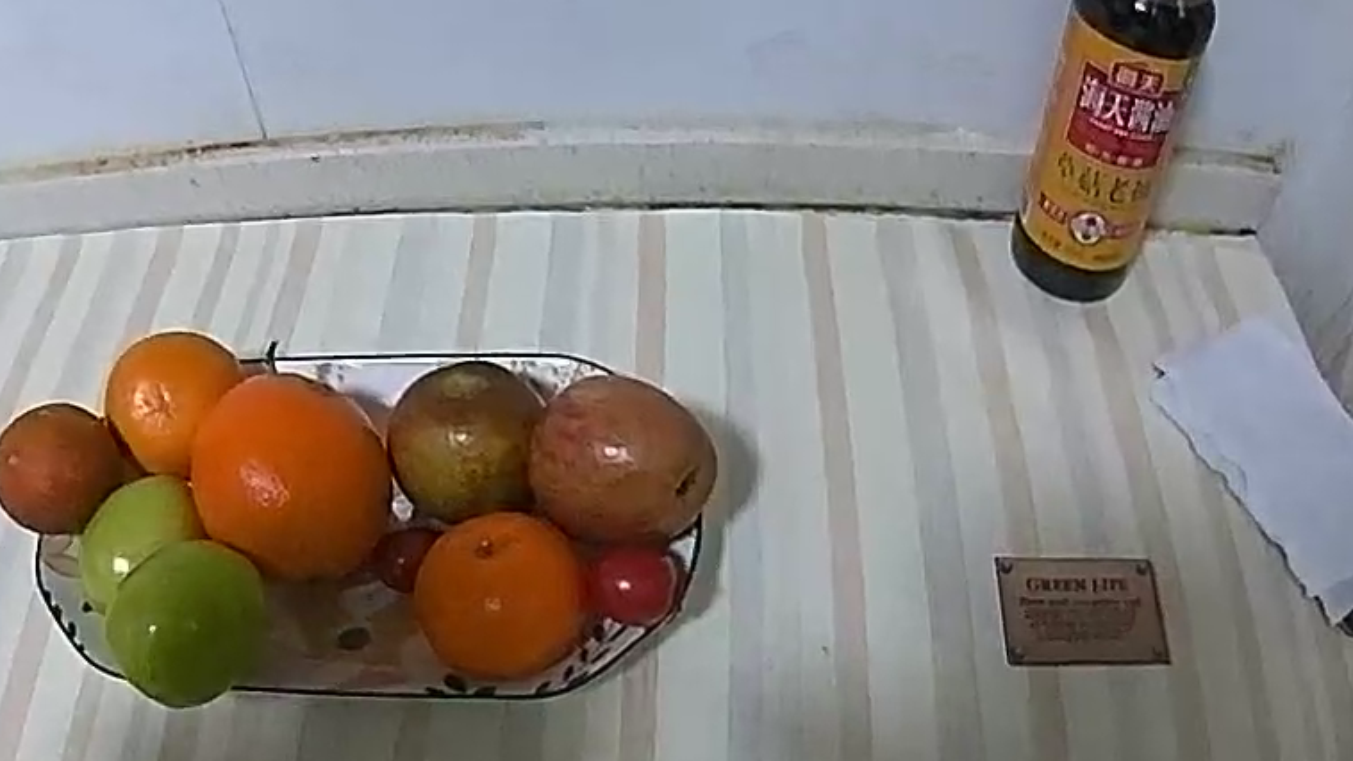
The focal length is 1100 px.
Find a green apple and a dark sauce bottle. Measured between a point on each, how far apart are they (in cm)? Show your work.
Green apple: pixel (184, 626), depth ≈ 35.8 cm
Dark sauce bottle: pixel (1136, 38), depth ≈ 36.3 cm
Offset in the image plane ≈ 42.5 cm
Depth offset = 36.3 - 35.8 = 0.5 cm
Straight-line distance = sqrt(offset in the image plane^2 + depth offset^2) = sqrt(42.5^2 + 0.5^2) = 42.5 cm
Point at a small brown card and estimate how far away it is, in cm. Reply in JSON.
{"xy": [1066, 610], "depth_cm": 40.1}
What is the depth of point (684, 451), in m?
0.377
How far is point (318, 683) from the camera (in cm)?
40.2
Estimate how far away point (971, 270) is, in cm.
50.1
